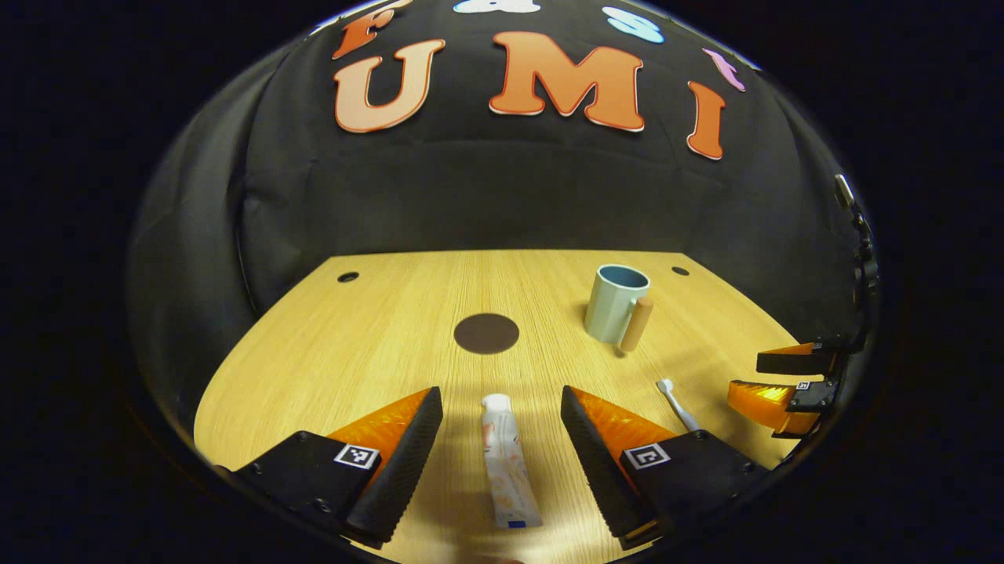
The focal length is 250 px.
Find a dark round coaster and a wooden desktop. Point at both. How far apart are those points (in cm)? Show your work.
Dark round coaster: pixel (487, 332), depth ~ 37.8 cm
Wooden desktop: pixel (376, 337), depth ~ 36.2 cm
Gap in the image plane ~ 17.9 cm
Depth gap = 37.8 - 36.2 = 1.6 cm
Total distance = sqrt(gap in the image plane**2 + depth gap**2) = sqrt(17.9**2 + 1.6**2) = 18.0 cm
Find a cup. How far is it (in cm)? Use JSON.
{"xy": [616, 301], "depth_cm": 29.6}
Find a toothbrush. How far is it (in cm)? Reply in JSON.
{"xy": [675, 401], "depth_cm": 21.3}
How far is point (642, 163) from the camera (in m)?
0.52
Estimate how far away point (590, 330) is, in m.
0.36
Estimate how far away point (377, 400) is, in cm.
24.4
